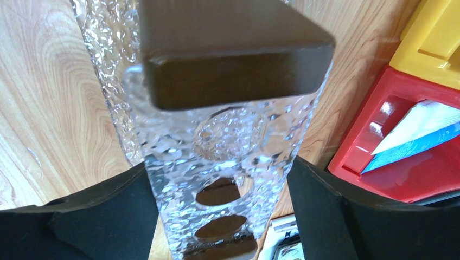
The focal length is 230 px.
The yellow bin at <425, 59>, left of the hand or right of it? Right.
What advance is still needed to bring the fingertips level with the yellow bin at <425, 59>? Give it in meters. Around 0.048 m.
